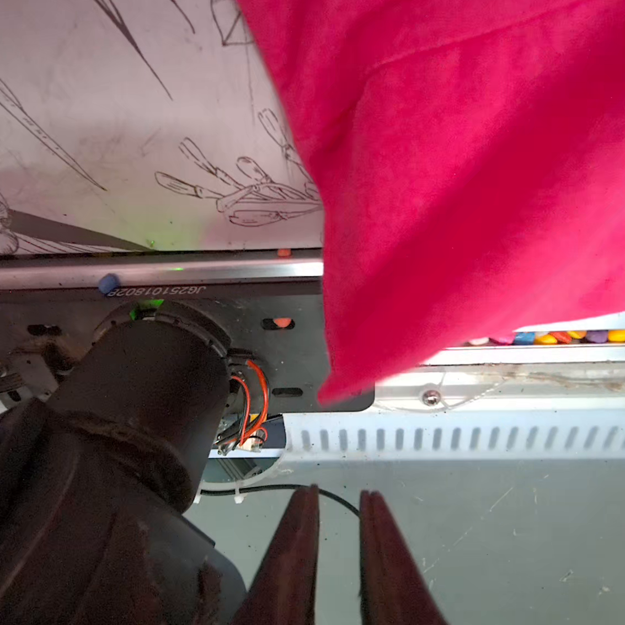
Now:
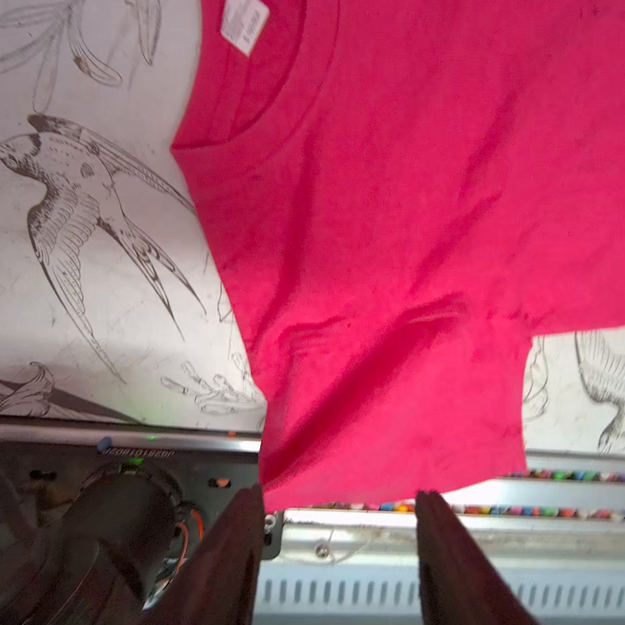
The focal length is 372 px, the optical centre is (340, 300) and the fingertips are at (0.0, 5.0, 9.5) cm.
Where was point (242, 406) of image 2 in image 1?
[293, 207]
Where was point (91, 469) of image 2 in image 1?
[100, 318]
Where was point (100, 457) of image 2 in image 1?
[107, 301]
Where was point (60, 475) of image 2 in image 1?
[65, 328]
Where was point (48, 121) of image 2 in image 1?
out of view
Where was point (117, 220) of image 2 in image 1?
out of view
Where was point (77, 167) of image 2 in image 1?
out of view
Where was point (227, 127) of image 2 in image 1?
out of view
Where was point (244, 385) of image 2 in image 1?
[289, 170]
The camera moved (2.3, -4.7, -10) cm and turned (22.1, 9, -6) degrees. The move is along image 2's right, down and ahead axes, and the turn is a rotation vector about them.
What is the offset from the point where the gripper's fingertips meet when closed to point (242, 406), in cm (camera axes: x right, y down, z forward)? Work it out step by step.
Match in image 1: (293, 207)
Lens distortion: small, but non-square pixels can throw off triangulation
Estimated depth ≈ 25.2 cm
Right of the camera ≈ -6.6 cm
Down from the camera ≈ 6.7 cm
Offset = (right, down, depth) - fingertips = (-6.6, 6.7, 25.2) - (0.0, 5.0, 9.5) = (-6.6, 1.7, 15.7) cm
Between the fingers? no
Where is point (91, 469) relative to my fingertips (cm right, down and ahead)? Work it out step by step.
Match in image 1: (100, 318)
Lens distortion: small
Without the rotation = (100, 318) rotated by (-22.1, -9, 6) degrees = (-31, 449)
Parallax in x = -31 - 91 = -122 px
Pixels from centre = -31 - 340 = -371 px
Depth = (focal length × move right - pixels from centre × move ahead) / parallax = (372 × 2.3 - (-371) × (-10)) / (-122) = (855.6 - 3710) / (-122) = -2854.4 / (-122) = 23.4 cm
Right of the camera ≈ -15.7 cm
Down from the camera ≈ 10.0 cm
Offset = (right, down, depth) - fingertips = (-15.7, 10.0, 23.4) - (0.0, 5.0, 9.5) = (-15.7, 5.0, 13.9) cm
Between the fingers? no
